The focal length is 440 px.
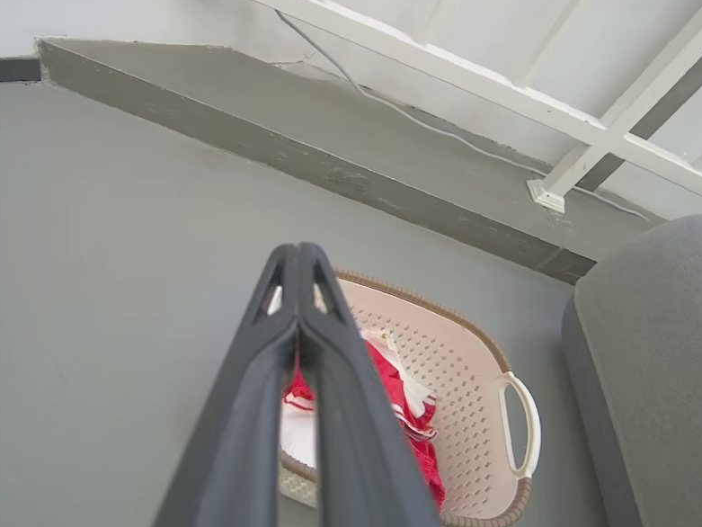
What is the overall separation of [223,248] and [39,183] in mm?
283

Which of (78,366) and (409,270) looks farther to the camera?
(409,270)

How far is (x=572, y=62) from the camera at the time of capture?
100.2 cm

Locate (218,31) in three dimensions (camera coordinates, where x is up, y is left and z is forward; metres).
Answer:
(0.479, 0.269, 0.844)

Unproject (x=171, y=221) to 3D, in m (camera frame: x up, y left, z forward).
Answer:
(0.063, 0.269, 0.625)

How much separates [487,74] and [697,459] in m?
0.626

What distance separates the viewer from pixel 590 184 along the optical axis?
1132 millimetres

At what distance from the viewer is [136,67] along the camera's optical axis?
27.47 inches

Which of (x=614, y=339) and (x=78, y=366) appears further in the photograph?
(x=614, y=339)

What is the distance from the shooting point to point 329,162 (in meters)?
0.781

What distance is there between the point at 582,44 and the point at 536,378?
715 mm

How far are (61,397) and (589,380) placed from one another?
0.668 metres

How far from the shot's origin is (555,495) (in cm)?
61.1

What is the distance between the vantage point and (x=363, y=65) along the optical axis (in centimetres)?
100.8

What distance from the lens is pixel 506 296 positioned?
843 millimetres

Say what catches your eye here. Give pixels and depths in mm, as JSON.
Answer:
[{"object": "basket", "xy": [470, 392], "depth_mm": 555}]

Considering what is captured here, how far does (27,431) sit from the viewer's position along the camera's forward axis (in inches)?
15.54
